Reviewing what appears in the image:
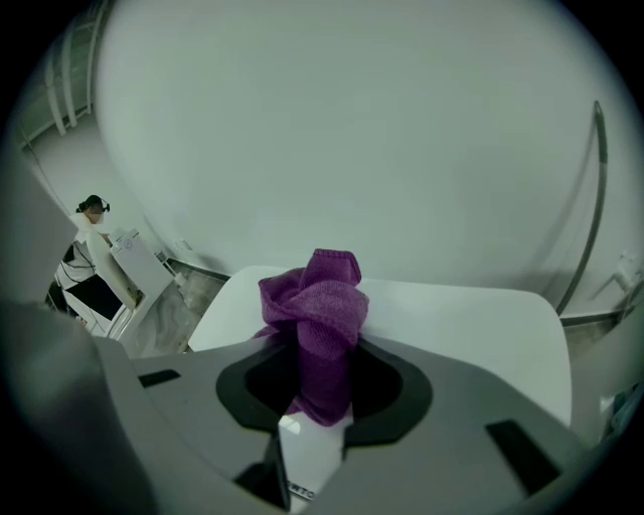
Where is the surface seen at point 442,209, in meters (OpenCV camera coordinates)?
(0.249, -0.099, 0.264)

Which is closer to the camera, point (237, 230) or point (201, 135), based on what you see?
point (201, 135)

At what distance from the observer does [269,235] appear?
534 millimetres

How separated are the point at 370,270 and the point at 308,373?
16.21 inches

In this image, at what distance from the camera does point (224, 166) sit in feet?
1.270

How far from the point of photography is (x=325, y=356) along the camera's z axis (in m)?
0.078

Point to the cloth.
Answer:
(316,312)

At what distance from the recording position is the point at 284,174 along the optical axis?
1.147 feet

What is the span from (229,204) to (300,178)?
33.1 cm

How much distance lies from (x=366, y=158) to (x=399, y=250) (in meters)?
0.242

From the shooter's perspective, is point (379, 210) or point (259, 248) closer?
point (379, 210)

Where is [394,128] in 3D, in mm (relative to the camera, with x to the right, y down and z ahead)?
(125, -227, 205)

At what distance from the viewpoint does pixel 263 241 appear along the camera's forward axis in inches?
22.47

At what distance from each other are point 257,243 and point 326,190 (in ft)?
1.288

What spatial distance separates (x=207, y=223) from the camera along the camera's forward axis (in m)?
0.645

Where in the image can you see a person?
[91,236]

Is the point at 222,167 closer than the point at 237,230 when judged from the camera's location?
Yes

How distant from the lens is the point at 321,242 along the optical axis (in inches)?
18.23

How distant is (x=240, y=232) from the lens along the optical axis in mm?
588
